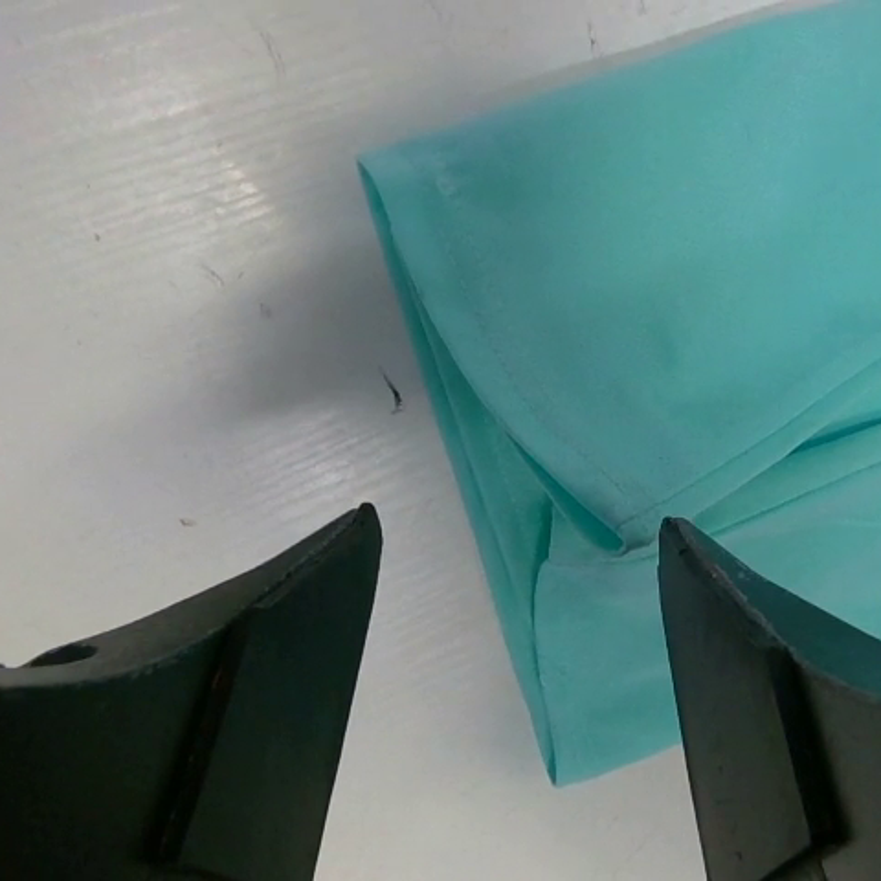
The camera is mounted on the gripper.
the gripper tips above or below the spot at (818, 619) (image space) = above
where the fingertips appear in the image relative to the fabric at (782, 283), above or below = below
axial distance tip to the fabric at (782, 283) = 101 millimetres
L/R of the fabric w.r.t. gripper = right
